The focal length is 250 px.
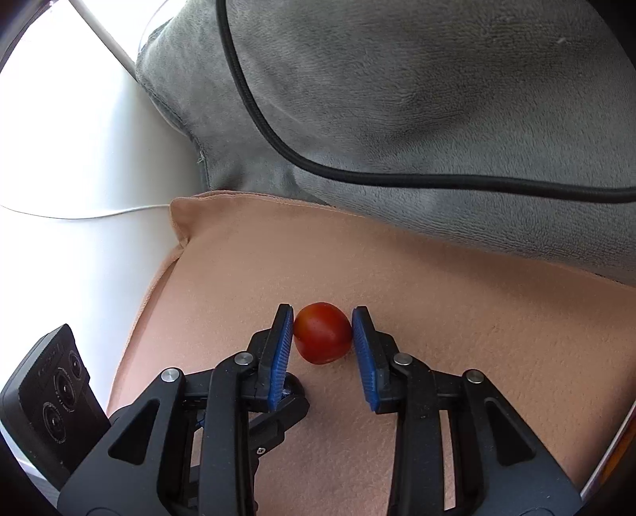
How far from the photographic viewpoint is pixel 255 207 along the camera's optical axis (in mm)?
209

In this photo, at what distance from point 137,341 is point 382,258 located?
0.289 meters

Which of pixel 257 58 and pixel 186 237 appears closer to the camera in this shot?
pixel 257 58

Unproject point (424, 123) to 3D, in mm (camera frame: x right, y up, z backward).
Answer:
(40, 49, -79)

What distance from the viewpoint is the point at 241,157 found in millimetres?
201

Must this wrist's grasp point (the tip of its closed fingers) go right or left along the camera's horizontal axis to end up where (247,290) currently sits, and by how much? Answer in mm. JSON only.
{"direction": "left", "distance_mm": 59}

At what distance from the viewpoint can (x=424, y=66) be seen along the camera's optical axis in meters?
0.056

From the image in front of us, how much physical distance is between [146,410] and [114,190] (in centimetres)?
23.6

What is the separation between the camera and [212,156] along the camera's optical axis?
213 mm

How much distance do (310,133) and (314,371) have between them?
14.1 centimetres

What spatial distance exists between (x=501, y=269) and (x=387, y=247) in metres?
0.074

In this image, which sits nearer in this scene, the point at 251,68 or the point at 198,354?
the point at 251,68

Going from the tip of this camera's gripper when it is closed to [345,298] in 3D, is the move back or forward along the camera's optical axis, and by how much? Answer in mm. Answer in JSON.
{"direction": "forward", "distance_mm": 19}

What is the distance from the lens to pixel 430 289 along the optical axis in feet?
0.418

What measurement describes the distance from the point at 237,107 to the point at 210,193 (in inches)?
3.89

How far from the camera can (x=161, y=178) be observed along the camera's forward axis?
0.221 metres

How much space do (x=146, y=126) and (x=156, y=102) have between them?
3.4 cm

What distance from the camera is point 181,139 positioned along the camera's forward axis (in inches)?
8.82

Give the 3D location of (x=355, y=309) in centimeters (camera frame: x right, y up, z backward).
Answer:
(1.7, -2.8, -11.5)

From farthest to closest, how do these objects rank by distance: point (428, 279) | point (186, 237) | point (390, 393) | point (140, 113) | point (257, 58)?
1. point (186, 237)
2. point (140, 113)
3. point (428, 279)
4. point (257, 58)
5. point (390, 393)

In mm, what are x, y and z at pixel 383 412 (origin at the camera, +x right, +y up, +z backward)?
(20, -52, -64)

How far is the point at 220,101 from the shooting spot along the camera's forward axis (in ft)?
0.465

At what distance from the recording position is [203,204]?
223 millimetres

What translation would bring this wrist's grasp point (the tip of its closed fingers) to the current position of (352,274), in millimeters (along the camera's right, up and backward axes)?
(20, 21, -25)

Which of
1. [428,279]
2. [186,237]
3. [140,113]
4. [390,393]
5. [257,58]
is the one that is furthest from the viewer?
[186,237]

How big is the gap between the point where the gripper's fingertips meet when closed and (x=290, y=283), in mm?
49

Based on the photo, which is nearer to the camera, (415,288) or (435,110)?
(435,110)
